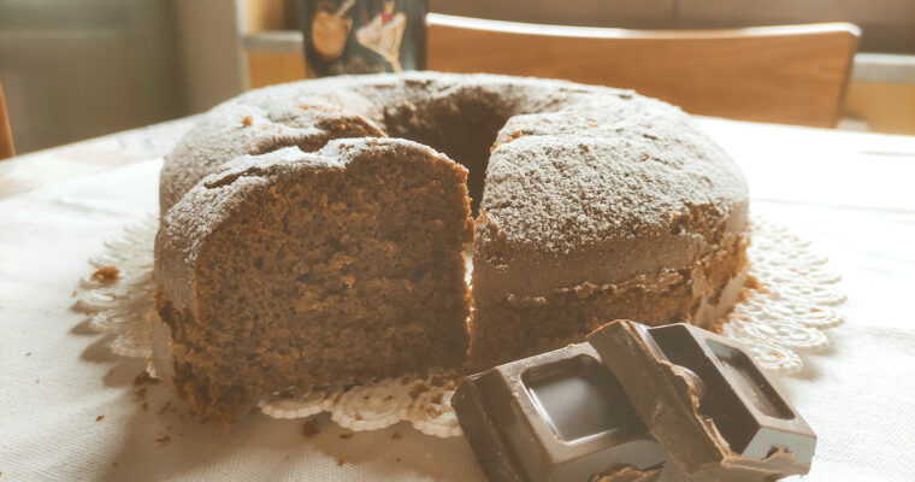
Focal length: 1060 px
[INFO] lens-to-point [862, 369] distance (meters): 0.443
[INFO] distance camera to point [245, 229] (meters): 0.416
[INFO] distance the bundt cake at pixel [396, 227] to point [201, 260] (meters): 0.084
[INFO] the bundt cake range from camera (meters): 0.448
